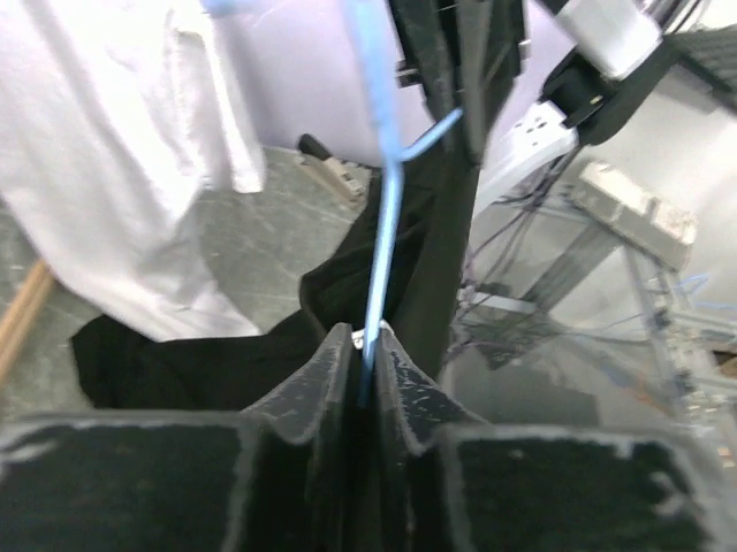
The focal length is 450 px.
Pixel 25,400 is how far from the camera, in centimeters? A rough figure will do. Digits only.
Answer:
50
Tell me whether pixel 135,293 is closer to the camera than pixel 656,124. (Y/N)
Answer:
Y
What's the camera depth reading for pixel 55,100, in centimeters? A rough figure will do. Digits only.
Answer:
40
What's the camera's distance to pixel 631,156, in centimeters? A rough figure will do. Digits only.
Answer:
98
